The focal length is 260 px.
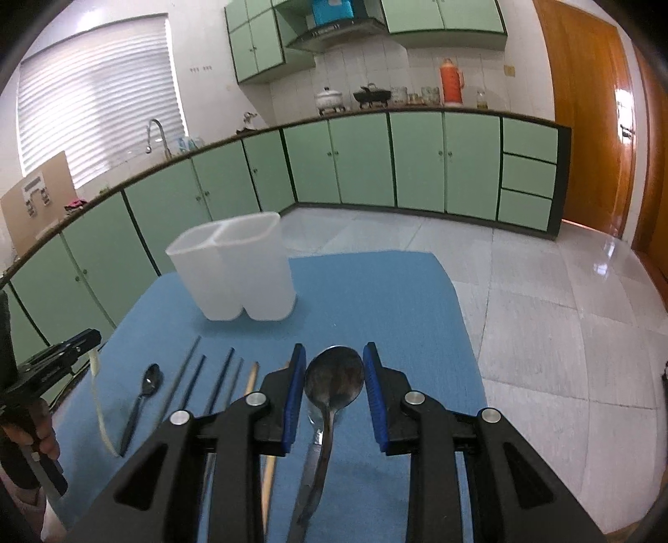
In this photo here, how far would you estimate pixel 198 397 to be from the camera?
0.243 metres

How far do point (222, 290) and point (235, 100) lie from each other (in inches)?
99.33

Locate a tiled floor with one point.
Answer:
[564, 313]

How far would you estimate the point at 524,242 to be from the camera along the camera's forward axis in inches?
50.11

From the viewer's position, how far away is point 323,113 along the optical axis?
179.4cm

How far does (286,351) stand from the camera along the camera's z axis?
0.938ft

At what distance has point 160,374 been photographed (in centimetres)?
26.6

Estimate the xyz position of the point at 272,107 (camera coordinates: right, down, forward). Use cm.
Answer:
(-68.6, -195.2, 228.4)

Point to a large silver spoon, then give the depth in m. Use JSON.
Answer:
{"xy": [333, 384], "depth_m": 0.107}

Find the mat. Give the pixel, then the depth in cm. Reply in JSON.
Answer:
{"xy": [376, 293], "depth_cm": 34.7}

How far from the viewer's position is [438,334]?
27.0 cm

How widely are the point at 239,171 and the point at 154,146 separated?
2.623 feet

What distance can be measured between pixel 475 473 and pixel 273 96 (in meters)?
3.100

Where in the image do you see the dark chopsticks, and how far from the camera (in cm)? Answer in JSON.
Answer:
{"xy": [192, 383], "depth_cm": 25.8}

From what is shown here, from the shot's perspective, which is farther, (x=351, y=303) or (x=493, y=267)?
(x=493, y=267)

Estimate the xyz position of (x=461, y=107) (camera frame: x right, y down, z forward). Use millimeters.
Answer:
(752, -1041, 1105)

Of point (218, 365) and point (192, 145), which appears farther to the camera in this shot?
point (192, 145)

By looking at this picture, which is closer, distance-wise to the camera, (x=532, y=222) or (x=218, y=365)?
(x=218, y=365)

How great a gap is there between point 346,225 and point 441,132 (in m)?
0.925

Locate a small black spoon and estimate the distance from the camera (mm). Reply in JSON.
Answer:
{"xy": [144, 395], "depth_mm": 237}

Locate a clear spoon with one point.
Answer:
(313, 422)

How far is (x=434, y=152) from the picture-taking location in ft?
4.528

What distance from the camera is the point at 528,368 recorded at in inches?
26.36
